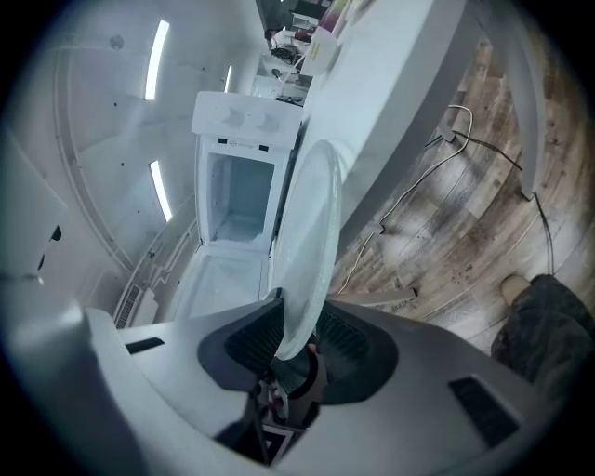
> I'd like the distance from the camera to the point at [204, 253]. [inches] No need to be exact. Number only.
15
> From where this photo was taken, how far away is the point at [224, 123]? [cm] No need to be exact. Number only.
23
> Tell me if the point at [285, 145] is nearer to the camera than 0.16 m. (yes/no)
No.
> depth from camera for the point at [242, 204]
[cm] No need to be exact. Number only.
61
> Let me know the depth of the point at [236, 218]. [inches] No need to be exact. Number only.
24
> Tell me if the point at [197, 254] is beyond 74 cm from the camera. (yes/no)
No.
